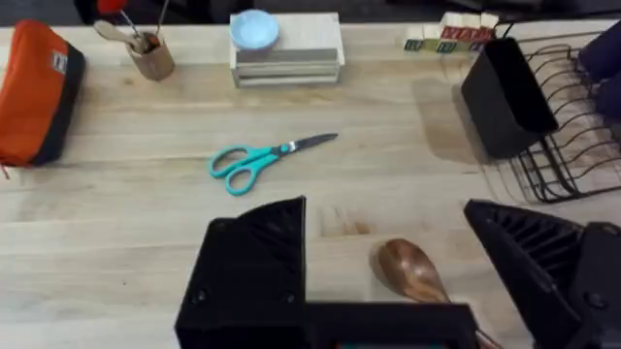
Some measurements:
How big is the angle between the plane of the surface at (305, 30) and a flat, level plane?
1 deg
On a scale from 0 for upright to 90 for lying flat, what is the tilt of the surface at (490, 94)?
7 deg
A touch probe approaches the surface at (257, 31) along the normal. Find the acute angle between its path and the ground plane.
90 deg
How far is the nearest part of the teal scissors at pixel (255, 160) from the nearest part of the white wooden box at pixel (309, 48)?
97 millimeters
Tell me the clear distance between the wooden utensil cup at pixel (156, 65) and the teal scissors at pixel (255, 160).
177 millimeters
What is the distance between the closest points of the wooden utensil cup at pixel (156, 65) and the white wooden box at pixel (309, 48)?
102 millimeters
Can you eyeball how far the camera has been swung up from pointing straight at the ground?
22 deg
